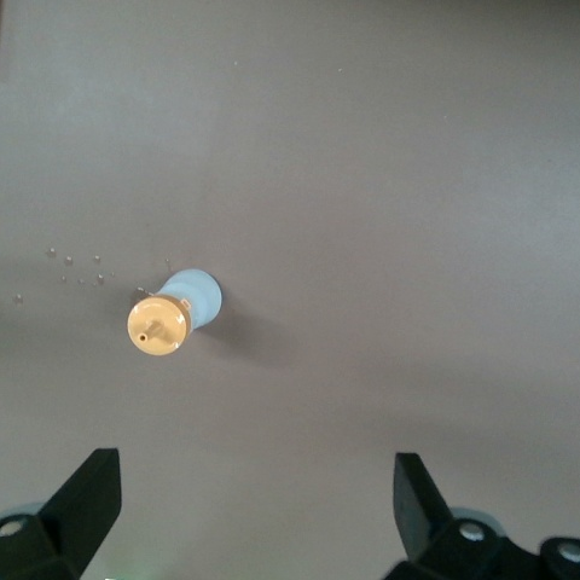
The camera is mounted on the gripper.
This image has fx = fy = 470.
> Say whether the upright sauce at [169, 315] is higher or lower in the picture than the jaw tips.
Higher
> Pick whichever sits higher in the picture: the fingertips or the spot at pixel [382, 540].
The fingertips
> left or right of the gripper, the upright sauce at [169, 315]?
Left
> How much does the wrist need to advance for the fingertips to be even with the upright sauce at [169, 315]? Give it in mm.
Approximately 248 millimetres
